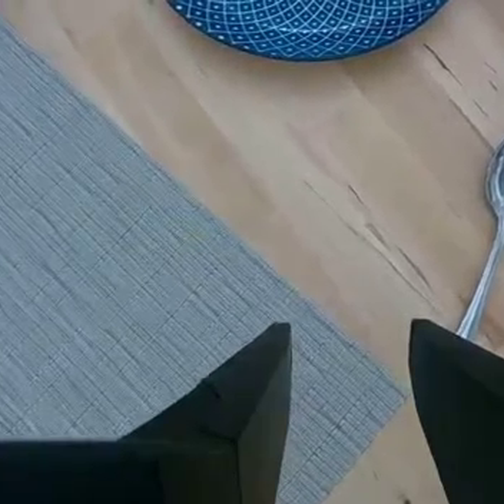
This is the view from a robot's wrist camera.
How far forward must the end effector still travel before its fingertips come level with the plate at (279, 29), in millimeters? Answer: 225 millimeters.
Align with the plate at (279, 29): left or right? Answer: Left.
